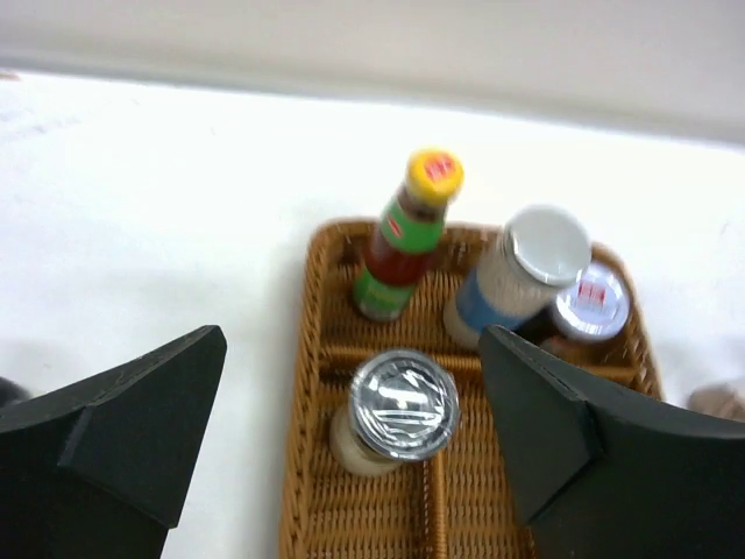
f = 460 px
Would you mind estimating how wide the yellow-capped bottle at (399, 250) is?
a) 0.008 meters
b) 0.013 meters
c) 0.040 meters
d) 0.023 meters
c

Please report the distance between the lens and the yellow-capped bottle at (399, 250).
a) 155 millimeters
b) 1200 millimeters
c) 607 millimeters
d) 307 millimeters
d

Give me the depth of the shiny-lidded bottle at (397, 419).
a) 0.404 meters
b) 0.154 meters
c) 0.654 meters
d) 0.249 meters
d

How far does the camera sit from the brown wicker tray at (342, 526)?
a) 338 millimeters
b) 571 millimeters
a

